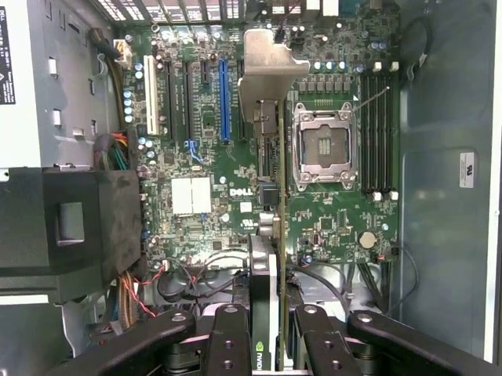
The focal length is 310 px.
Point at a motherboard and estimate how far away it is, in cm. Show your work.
Position in the image: (209, 178)
Opposite edges: (137, 142), (397, 132)
Apparent size = √((397 - 137)² + (142 - 132)²) = 260 px
True size ≈ 30.3 cm
Depth = focal length × true size / apparent size = 310 × 30.3 / 260 = 36.1 cm
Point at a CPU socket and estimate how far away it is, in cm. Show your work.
Position in the image: (325, 142)
Opposite edges: (323, 111), (324, 182)
Apparent size = √((324 - 323)² + (182 - 111)²) = 71 px
True size ≈ 8.3 cm
Depth = focal length × true size / apparent size = 310 × 8.3 / 71 = 36.2 cm
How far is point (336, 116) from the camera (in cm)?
36.0
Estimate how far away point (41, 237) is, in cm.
21.6
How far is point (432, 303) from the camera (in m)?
0.312
